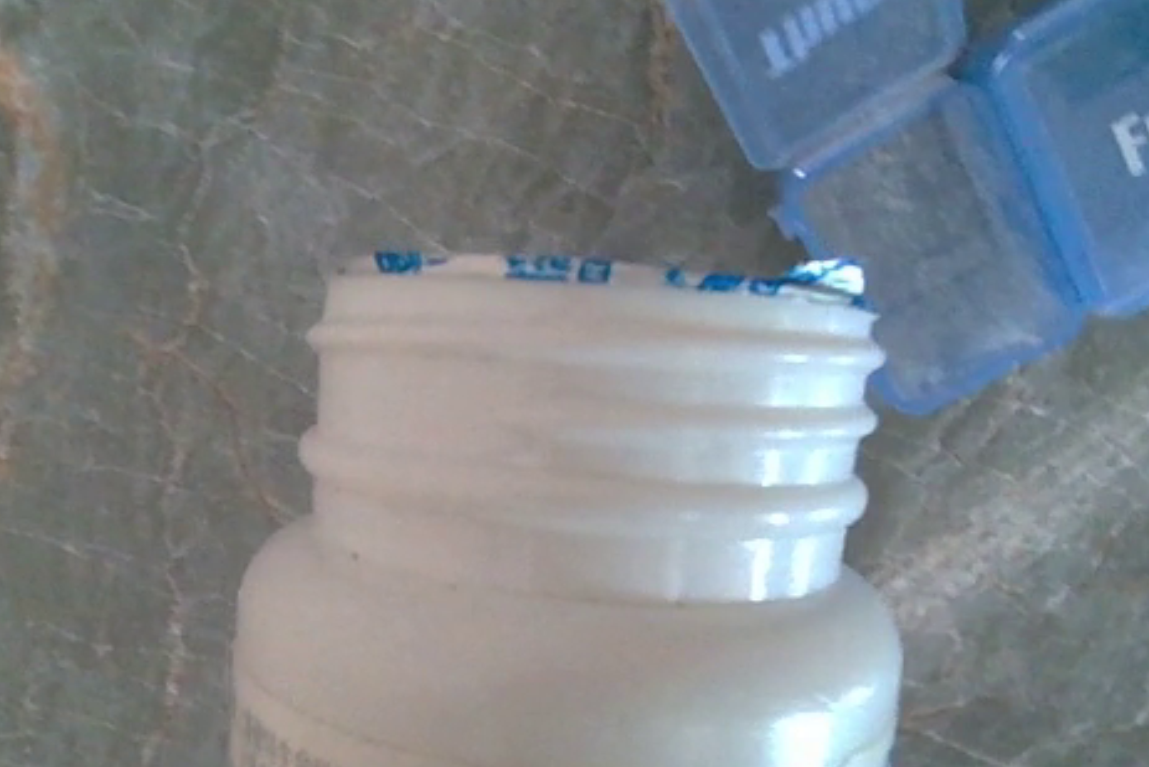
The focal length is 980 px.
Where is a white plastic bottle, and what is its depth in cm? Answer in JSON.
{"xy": [567, 676], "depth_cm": 5.6}
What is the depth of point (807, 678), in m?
0.060
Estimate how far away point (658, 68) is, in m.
0.143
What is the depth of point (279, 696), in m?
0.061
